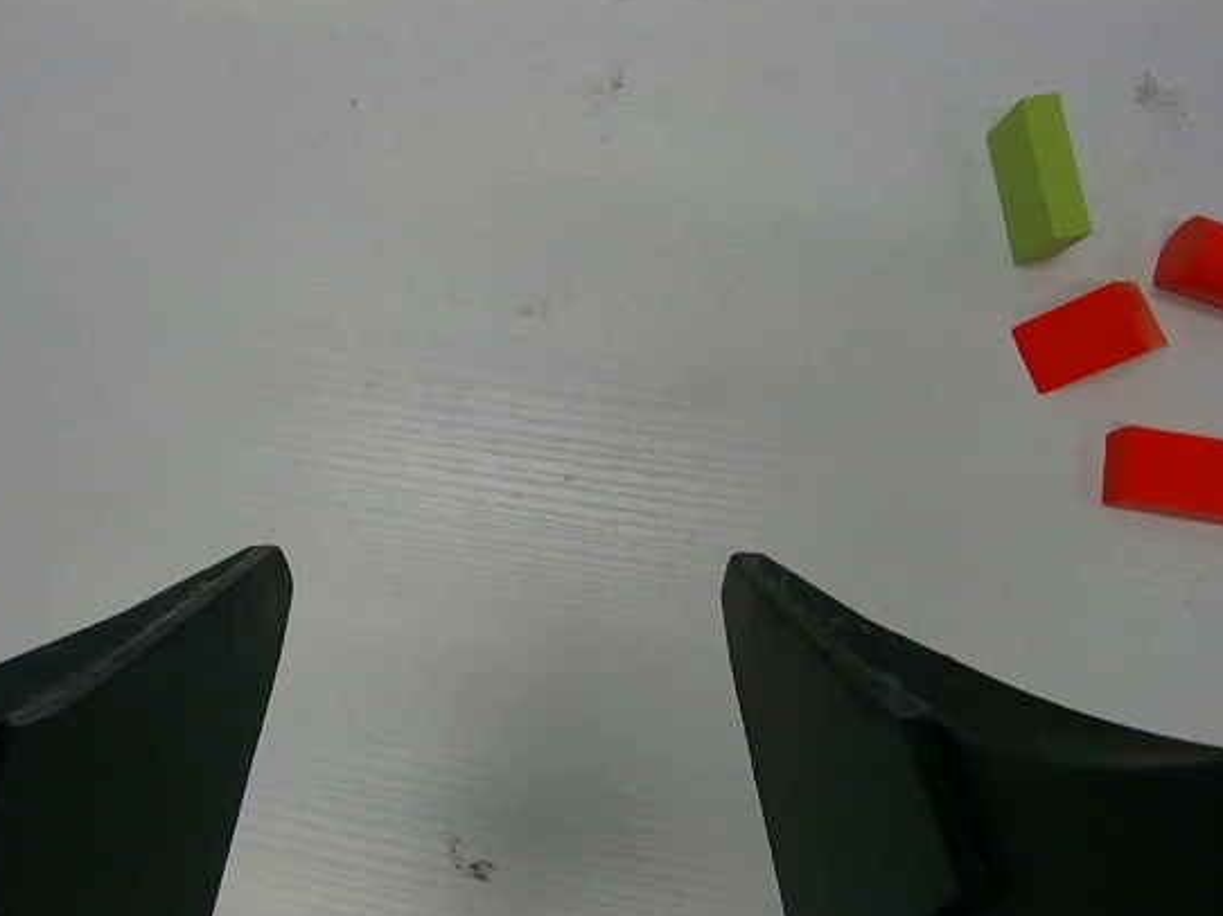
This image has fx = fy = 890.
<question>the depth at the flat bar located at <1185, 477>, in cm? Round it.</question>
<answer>Close to 28 cm.</answer>
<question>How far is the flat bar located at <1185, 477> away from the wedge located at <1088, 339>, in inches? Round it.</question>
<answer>~2 in</answer>
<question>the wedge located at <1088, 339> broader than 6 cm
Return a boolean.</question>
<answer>False</answer>
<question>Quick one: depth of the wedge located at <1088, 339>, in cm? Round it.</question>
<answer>Maybe 29 cm.</answer>
